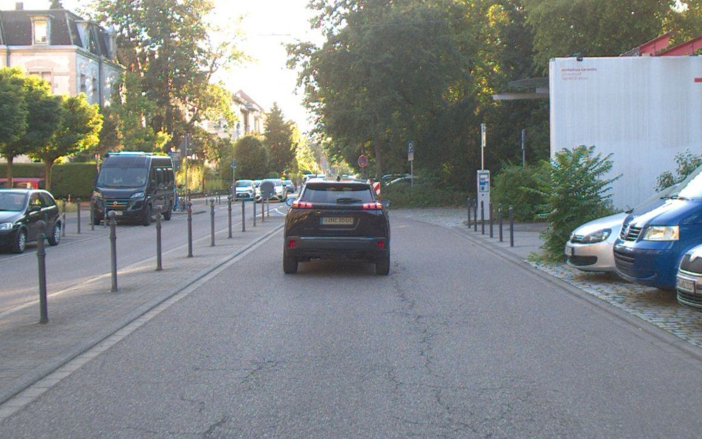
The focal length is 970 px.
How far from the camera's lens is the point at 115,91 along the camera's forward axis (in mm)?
79123

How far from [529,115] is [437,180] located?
695 centimetres

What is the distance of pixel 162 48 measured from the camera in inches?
3036

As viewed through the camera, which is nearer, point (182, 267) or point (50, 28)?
point (182, 267)

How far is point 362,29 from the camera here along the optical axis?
157 feet

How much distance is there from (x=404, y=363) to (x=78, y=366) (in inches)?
106

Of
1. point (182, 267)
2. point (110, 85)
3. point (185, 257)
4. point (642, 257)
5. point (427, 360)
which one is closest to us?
point (427, 360)

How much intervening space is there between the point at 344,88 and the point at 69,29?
72.9 ft

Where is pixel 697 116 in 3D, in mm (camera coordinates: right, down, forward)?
(7463, -2106, 20475)

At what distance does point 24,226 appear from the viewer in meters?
23.4

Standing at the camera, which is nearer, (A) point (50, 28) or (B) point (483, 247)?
(B) point (483, 247)

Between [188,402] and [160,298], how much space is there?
565 centimetres

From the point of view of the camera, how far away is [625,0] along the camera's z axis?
3190 cm

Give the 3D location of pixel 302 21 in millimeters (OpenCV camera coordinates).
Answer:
(-2567, -10032, 51305)

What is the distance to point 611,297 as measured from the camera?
40.9 ft

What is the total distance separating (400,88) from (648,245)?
4776cm

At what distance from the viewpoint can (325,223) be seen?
49.5 ft

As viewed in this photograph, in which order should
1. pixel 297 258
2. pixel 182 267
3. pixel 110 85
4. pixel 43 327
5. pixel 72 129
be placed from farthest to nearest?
pixel 110 85
pixel 72 129
pixel 182 267
pixel 297 258
pixel 43 327

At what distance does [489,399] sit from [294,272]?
29.1 ft

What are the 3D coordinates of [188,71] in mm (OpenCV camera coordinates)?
(-13251, -11518, 79310)

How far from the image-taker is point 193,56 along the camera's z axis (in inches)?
3121

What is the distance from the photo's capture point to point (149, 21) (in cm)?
7762

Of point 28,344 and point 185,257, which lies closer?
point 28,344
